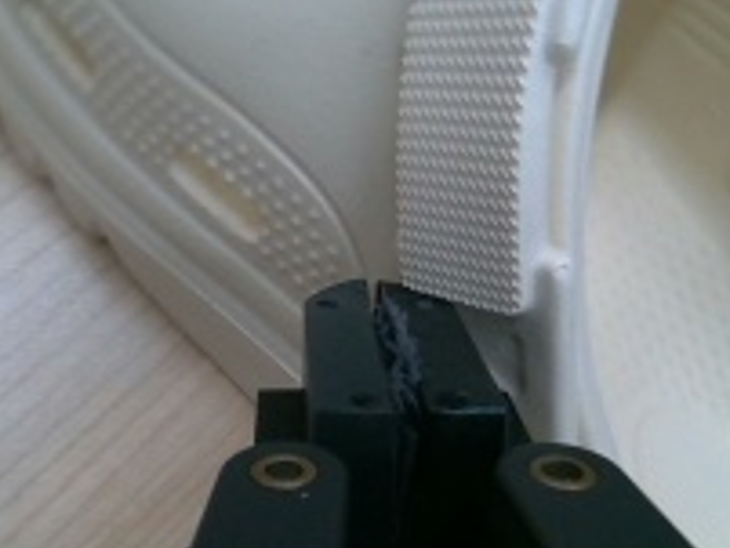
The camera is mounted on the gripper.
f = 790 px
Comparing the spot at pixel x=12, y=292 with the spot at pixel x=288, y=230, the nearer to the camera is the spot at pixel x=288, y=230.
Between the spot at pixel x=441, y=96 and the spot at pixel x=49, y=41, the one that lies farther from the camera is the spot at pixel x=49, y=41.
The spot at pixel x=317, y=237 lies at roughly 93 millimetres from the camera.
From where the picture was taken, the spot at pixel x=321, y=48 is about 84 millimetres away.
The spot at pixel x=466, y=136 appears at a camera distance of 77 millimetres.
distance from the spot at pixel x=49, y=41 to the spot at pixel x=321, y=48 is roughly 40 millimetres
